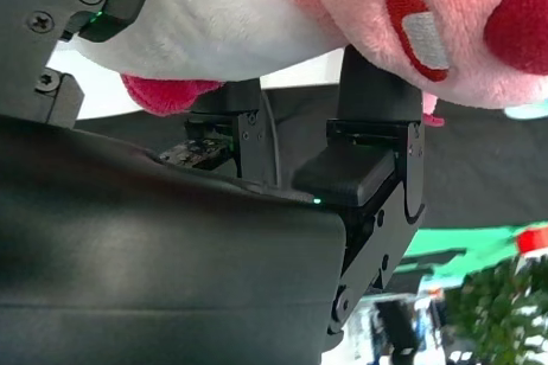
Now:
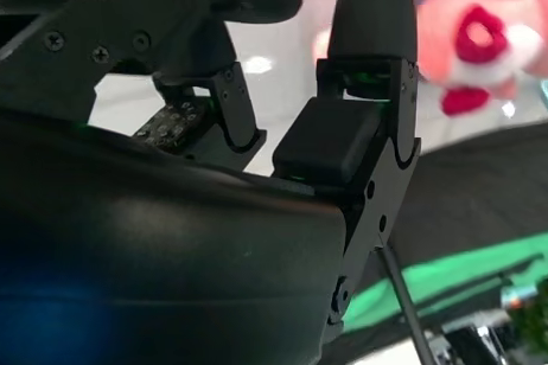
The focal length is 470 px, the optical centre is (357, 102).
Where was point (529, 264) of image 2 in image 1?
[450, 257]
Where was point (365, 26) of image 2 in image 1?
moved
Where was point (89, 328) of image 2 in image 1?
on the gripper
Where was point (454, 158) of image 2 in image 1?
hidden
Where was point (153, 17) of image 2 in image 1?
on the gripper
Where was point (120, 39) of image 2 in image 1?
on the gripper
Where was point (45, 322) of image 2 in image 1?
on the gripper
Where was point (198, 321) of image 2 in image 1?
on the gripper
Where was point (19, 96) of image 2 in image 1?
on the gripper
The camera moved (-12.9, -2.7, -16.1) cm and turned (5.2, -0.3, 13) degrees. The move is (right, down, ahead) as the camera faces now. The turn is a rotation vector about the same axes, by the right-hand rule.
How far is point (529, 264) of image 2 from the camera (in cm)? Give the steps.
In image 1: (450, 257)
Lens distortion: small
Without the rotation = (450, 257) rotated by (-5.2, 0.3, -13) degrees = (494, 279)
Disparity in x = 494 - 529 = -35 px
Pixels from centre = 494 - 357 = 137 px
Depth = (focal length * move right - pixels from centre * move ahead) / disparity = (470 * (-12.9) - 137 * (-16.1)) / (-35) = (-6063 - (-2205.7)) / (-35) = -3857.3 / (-35) = 110.2 cm
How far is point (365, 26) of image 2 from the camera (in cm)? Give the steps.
In image 1: it moved, so can't triangulate
Estimated depth: about 12.8 cm
